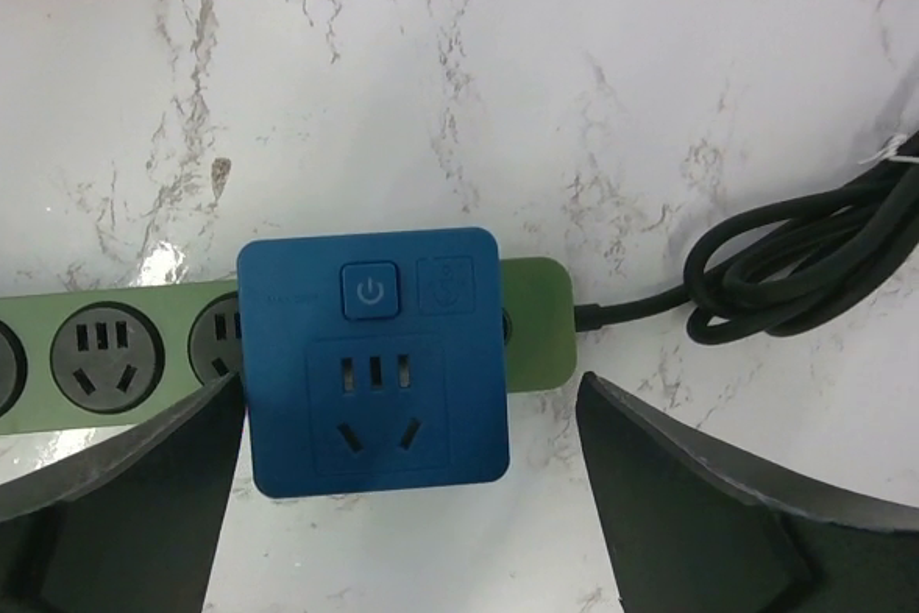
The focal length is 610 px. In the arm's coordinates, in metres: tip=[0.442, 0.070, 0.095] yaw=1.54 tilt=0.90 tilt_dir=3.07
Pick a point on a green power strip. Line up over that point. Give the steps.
Green power strip: at (77, 357)
Where the gripper would land: (409, 393)
Offset right in the image ≈ -0.105 m
Offset up in the image ≈ 0.008 m
Image right, in the arm's axes = (cos(yaw), sin(yaw)) = (cos(1.54), sin(1.54)) = (0.031, 1.000)
Image up, in the arm's axes = (-sin(yaw), cos(yaw)) = (-1.000, 0.031)
Move = offset right × image right + offset up × image up = -0.105 × (0.031, 1.000) + 0.008 × (-1.000, 0.031) = (-0.011, -0.105) m
New position = tip + move = (0.442, 0.070) + (-0.011, -0.105) = (0.431, -0.035) m
Distance to move = √((-0.011)² + (-0.105)²) = 0.106 m
Lined up before moving (within 0.02 m)? 0.106 ≥ 0.02, so no
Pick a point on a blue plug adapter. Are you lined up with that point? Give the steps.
Blue plug adapter: at (373, 362)
Where the gripper would land: (409, 393)
Offset right in the image ≈ -0.008 m
Offset up in the image ≈ 0.009 m
Image right, in the arm's axes = (cos(yaw), sin(yaw)) = (cos(1.54), sin(1.54)) = (0.031, 1.000)
Image up, in the arm's axes = (-sin(yaw), cos(yaw)) = (-1.000, 0.031)
Move = offset right × image right + offset up × image up = -0.008 × (0.031, 1.000) + 0.009 × (-1.000, 0.031) = (-0.009, -0.008) m
New position = tip + move = (0.442, 0.070) + (-0.009, -0.008) = (0.433, 0.062) m
Distance to move = √((-0.009)² + (-0.008)²) = 0.012 m
Lined up (within 0.02 m)? 0.012 < 0.02, so yes
